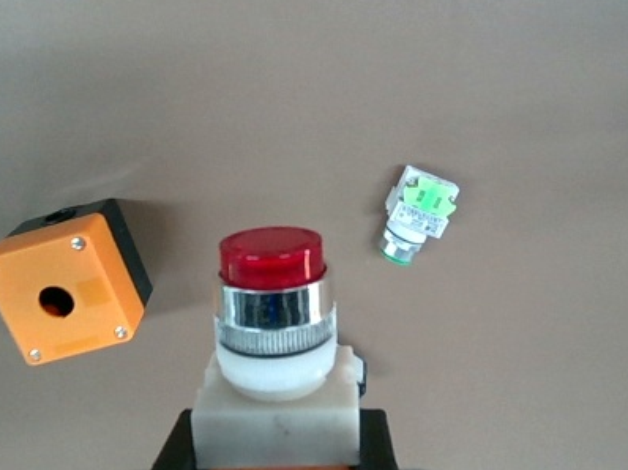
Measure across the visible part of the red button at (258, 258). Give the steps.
Physical span ~ 2.2 cm
Opposite edges: (221, 258), (322, 258)
Span in the image = 322 - 221 = 101 px
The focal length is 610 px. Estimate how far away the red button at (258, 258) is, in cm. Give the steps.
Distance from the camera = focal length * physical span / span in the image = 610 * 2.2 / 101 = 13.3 cm
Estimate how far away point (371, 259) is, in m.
0.439
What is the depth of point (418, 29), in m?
0.384
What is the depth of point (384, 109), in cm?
40.1
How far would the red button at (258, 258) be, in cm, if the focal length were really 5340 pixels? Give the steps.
Distance from the camera = focal length * physical span / span in the image = 5340 * 2.2 / 101 = 116.3 cm
